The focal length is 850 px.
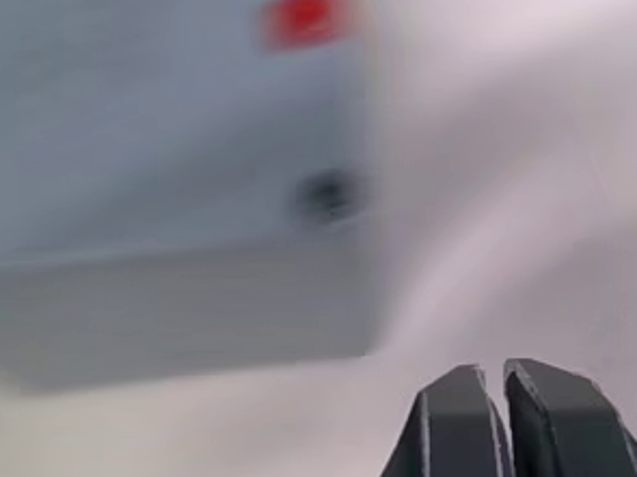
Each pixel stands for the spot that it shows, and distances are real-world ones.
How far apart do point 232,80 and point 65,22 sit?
0.03 meters

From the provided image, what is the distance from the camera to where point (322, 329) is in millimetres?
152

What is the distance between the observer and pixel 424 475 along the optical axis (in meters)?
0.07

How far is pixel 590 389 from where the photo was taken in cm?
7.9

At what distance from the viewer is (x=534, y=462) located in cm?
7.3

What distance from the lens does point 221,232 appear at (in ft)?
0.40

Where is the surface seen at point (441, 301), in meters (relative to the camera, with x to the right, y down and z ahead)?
(0.025, 0.013, 0.169)

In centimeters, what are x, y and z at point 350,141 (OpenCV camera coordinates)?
(0.5, -1.4, 12.4)

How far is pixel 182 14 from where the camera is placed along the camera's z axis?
13.6cm

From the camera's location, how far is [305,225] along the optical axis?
12.0 cm

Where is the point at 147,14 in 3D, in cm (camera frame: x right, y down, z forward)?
(-2.5, -3.4, 13.7)

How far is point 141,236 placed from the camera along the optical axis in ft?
0.40

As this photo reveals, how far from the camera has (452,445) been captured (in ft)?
0.24
